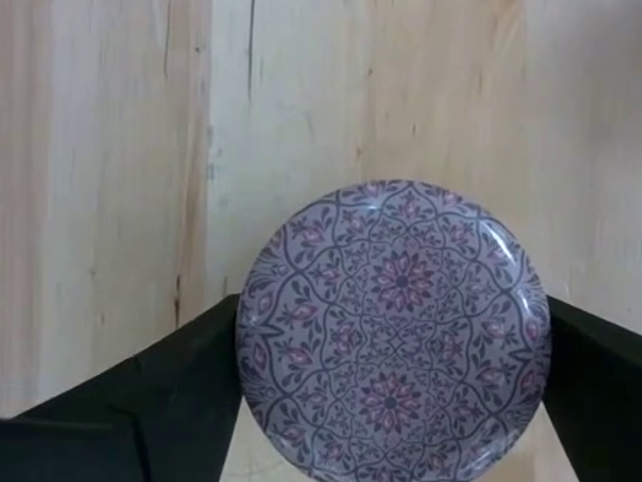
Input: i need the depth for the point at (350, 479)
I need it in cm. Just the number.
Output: 9
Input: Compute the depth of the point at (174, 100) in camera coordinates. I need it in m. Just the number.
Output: 0.13
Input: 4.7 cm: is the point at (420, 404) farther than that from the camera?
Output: Yep.
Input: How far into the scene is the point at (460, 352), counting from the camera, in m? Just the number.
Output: 0.08
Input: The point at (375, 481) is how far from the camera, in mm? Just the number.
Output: 85
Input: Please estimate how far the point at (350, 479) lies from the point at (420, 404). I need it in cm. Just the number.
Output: 2
